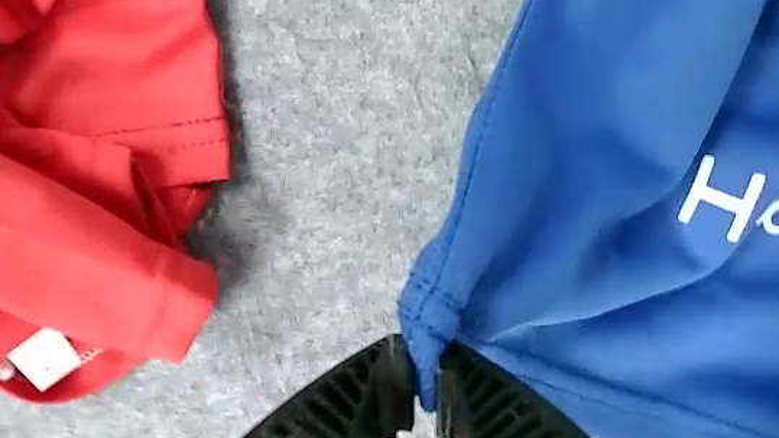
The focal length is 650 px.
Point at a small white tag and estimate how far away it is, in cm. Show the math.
Pixel: (46, 357)
Edges: (29, 337), (60, 379)
Apparent span = √((60 - 29)² + (379 - 337)²) = 52 px
Real span ≈ 1.7 cm
Distance from the camera = focal length × real span / apparent span = 650 × 1.7 / 52 = 21.2 cm
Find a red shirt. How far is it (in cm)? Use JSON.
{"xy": [113, 129], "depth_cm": 18.8}
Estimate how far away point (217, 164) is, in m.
0.196
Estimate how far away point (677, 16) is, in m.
0.157
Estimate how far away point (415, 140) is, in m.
0.200
